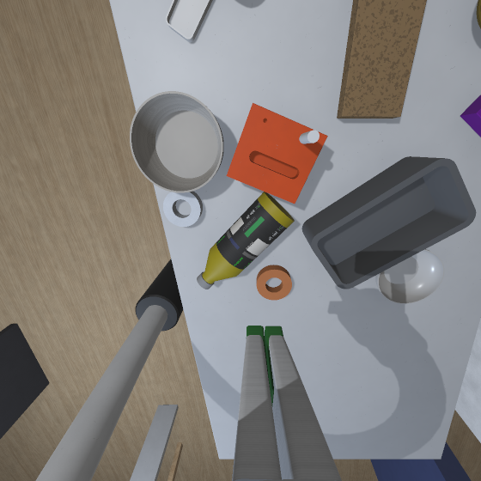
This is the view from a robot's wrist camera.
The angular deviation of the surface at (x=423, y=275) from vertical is 59°.
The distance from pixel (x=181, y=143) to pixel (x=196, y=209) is 10.5 cm.
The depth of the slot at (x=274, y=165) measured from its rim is 1.7 cm.
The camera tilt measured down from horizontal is 69°.
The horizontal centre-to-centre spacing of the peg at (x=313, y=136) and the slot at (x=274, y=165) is 5.0 cm.
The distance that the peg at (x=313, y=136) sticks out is 5.2 cm.
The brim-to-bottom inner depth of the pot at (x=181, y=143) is 5.3 cm.
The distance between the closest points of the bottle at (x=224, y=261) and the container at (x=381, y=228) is 2.7 cm.
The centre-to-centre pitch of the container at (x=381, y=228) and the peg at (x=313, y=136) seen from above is 17.7 cm.
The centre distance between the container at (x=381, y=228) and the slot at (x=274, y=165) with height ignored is 18.8 cm.
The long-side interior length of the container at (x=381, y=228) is 18.9 cm.
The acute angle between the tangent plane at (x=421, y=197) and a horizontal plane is 0°.
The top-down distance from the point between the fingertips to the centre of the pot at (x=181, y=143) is 13.9 cm.
